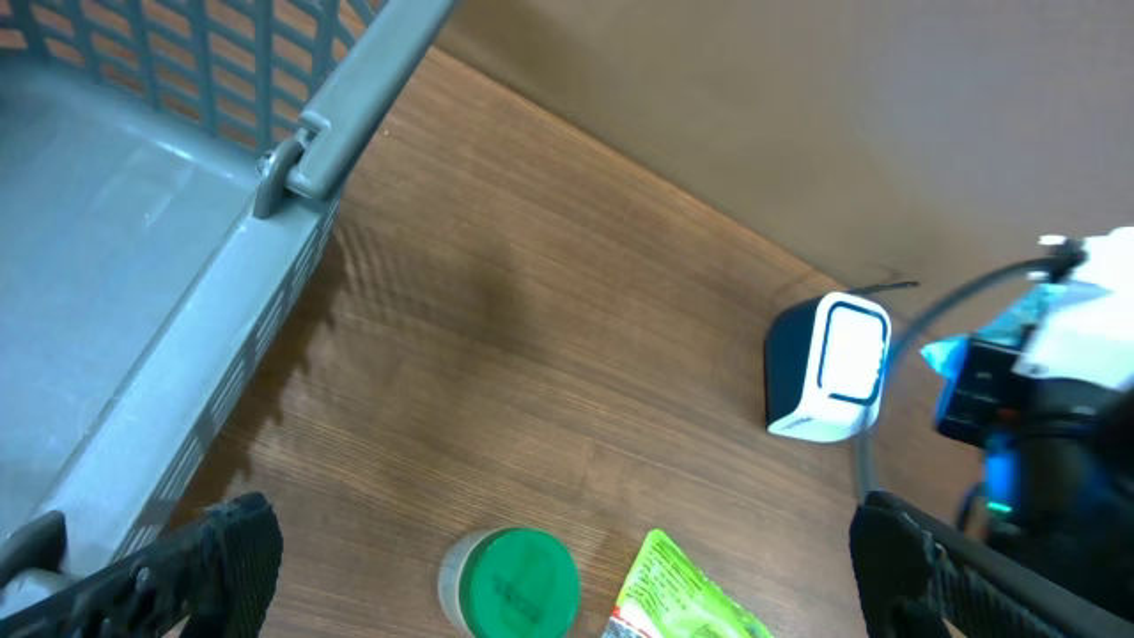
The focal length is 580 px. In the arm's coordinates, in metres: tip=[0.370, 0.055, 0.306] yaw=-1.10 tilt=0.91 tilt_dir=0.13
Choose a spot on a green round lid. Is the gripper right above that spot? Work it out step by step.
Green round lid: pixel (521, 592)
Where the gripper would land: (372, 543)
Offset right in the image ≈ 0.075 m
Offset up in the image ≈ -0.026 m
Image right, in the arm's axes = (cos(yaw), sin(yaw)) = (cos(-1.10), sin(-1.10)) = (0.454, -0.891)
Image up, in the arm's axes = (-sin(yaw), cos(yaw)) = (0.891, 0.454)
Move = offset right · image right + offset up · image up = 0.075 · (0.454, -0.891) + (-0.026) · (0.891, 0.454) = (0.011, -0.079) m
Goal = tip + move = (0.370, 0.055) + (0.011, -0.079) = (0.381, -0.024) m
Distance to move = √(0.011² + (-0.079)²) = 0.080 m
Lined up (within 0.02 m)? 0.080 ≥ 0.02, so no
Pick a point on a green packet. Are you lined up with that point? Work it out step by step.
Green packet: pixel (670, 605)
Where the gripper would land: (372, 543)
Offset right in the image ≈ 0.209 m
Offset up in the image ≈ -0.040 m
Image right, in the arm's axes = (cos(yaw), sin(yaw)) = (cos(-1.10), sin(-1.10)) = (0.454, -0.891)
Image up, in the arm's axes = (-sin(yaw), cos(yaw)) = (0.891, 0.454)
Move = offset right · image right + offset up · image up = 0.209 · (0.454, -0.891) + (-0.040) · (0.891, 0.454) = (0.059, -0.204) m
Goal = tip + move = (0.370, 0.055) + (0.059, -0.204) = (0.429, -0.149) m
Distance to move = √(0.059² + (-0.204)²) = 0.212 m
Lined up (within 0.02 m)? 0.212 ≥ 0.02, so no
